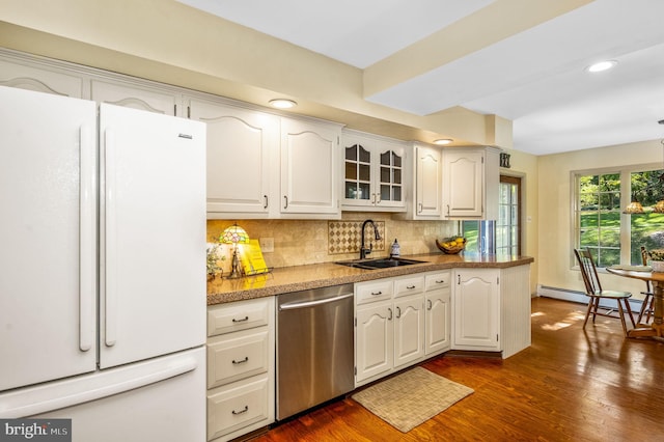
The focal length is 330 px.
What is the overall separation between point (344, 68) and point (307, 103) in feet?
1.46

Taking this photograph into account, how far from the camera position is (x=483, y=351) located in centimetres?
320

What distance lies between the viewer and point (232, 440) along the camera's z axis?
193cm

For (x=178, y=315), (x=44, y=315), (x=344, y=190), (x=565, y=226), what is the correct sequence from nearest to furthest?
(x=44, y=315)
(x=178, y=315)
(x=344, y=190)
(x=565, y=226)

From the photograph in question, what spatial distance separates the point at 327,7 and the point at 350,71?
673 mm

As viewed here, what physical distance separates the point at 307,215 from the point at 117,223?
56.1 inches

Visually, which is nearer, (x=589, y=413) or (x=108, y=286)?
(x=108, y=286)

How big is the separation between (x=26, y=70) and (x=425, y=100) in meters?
2.45

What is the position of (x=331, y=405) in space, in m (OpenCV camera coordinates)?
(0.00, 1.32, 2.38)

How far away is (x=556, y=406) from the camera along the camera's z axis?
7.86 feet

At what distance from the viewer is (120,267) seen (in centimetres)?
139

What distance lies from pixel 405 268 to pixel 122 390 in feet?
6.73

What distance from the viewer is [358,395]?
2498 millimetres

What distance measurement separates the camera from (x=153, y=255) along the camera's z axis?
1.48m

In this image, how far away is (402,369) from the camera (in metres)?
2.85

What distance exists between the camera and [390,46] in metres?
2.27

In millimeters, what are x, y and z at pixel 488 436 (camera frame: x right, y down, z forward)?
(964, 1328, 2057)

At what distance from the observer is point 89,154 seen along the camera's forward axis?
132cm

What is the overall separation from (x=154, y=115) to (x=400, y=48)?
1671 millimetres

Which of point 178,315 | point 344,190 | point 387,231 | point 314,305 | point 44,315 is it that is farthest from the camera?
point 387,231

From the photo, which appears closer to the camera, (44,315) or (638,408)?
(44,315)

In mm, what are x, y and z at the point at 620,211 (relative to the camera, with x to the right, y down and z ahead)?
(4386, -150, 5059)

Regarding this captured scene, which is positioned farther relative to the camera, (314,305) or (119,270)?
(314,305)
